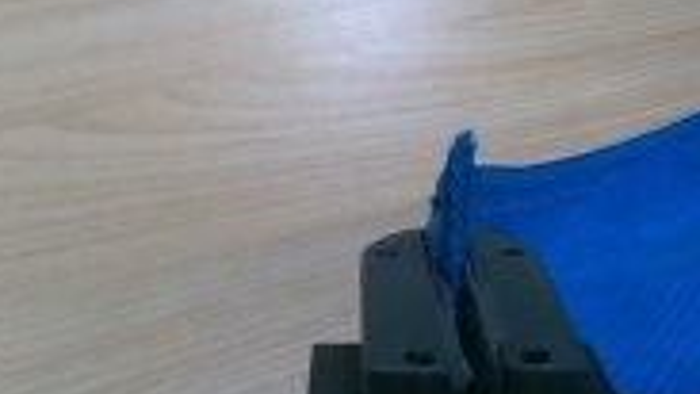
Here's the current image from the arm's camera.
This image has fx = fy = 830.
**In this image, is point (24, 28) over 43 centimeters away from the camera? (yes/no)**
no

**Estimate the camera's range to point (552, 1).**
26.6 centimeters

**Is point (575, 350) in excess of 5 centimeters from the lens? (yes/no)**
yes

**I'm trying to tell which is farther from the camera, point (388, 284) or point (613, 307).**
point (613, 307)

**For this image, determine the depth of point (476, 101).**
23.0 centimeters

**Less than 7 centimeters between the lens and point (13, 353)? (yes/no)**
no

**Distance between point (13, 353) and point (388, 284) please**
9.5 centimeters

